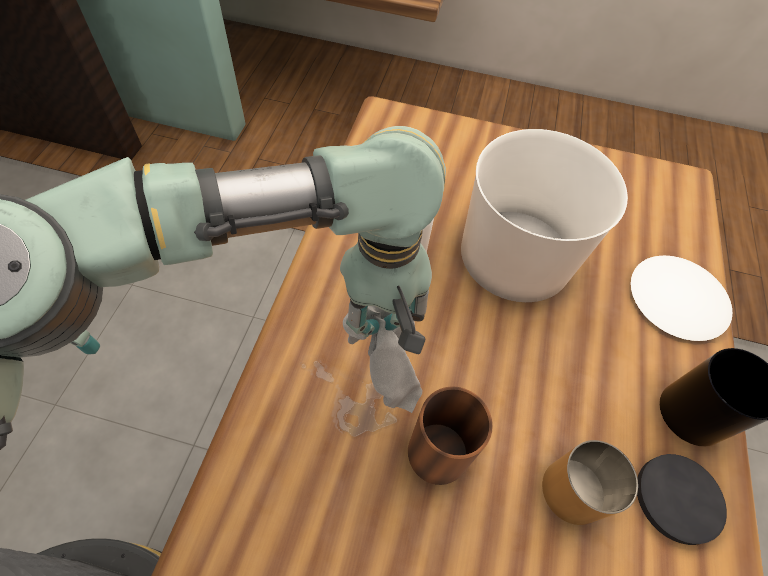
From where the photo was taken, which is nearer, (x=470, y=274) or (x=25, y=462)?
(x=470, y=274)

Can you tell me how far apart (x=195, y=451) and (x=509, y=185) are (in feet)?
3.82

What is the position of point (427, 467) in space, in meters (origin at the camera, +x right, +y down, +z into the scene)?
(0.058, 0.238, 0.670)

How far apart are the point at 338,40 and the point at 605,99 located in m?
1.36

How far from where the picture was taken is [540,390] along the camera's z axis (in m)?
0.81

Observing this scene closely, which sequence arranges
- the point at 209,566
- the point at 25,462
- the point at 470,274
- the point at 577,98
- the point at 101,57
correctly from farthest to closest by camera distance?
the point at 577,98 > the point at 101,57 > the point at 25,462 > the point at 470,274 > the point at 209,566

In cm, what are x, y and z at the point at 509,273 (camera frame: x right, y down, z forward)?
(20.6, -2.4, 83.2)

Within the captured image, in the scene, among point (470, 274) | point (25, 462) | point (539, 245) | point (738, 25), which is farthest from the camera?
point (738, 25)

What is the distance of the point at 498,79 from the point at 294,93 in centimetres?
99.9

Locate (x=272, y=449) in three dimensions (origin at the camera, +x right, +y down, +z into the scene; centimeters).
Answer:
(-16.2, 23.5, 73.7)

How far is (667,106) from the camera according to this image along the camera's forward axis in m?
2.41

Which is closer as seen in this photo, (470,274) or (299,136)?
(470,274)

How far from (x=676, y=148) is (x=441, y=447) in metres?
2.17

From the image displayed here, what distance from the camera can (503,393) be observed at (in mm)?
803

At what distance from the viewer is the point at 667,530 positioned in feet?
2.28

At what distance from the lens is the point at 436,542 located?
68.4 cm

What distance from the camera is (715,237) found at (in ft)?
3.29

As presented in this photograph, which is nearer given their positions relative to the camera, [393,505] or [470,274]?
[393,505]

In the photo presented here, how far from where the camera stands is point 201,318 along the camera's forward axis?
1.71 meters

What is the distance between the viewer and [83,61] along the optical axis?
1.70 meters

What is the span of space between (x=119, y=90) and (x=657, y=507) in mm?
2313

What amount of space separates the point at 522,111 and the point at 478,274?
69.13 inches

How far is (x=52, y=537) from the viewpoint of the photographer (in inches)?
52.88
